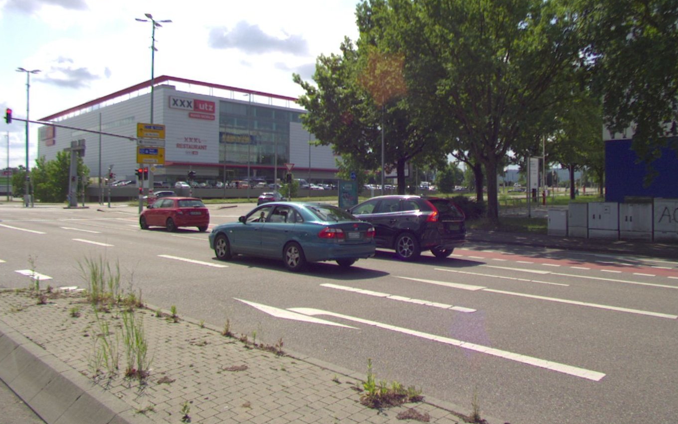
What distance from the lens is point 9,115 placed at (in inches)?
1191

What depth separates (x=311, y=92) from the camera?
33.5m

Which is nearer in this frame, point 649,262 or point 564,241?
point 649,262

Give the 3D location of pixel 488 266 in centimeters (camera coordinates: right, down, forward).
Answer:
(363, 128, 1195)

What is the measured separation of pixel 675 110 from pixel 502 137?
755 cm

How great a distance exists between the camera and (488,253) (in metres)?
15.7

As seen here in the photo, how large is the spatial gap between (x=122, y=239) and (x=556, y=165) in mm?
56876

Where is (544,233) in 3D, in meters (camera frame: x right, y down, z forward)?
(9.00, 0.90, 21.31)

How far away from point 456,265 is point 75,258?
9.15 meters

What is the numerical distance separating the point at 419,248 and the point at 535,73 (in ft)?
48.7

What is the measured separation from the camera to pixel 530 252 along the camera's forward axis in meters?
16.2

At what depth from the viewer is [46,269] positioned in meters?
10.3

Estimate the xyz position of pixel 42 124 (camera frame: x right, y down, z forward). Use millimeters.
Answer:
(-18437, -5329, 31803)

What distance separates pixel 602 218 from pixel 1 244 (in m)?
20.9

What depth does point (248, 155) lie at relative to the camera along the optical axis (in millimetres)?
57216

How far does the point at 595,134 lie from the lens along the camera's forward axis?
59313mm

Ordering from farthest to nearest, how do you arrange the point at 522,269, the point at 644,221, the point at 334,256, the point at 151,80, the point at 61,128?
the point at 151,80
the point at 61,128
the point at 644,221
the point at 522,269
the point at 334,256

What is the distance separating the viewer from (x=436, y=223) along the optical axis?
11.8 m

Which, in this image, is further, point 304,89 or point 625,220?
point 304,89

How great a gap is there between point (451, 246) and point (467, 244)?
0.48m

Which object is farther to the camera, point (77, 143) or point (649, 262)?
point (77, 143)

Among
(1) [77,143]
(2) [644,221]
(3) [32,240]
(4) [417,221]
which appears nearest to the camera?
(4) [417,221]

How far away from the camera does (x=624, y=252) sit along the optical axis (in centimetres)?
1611
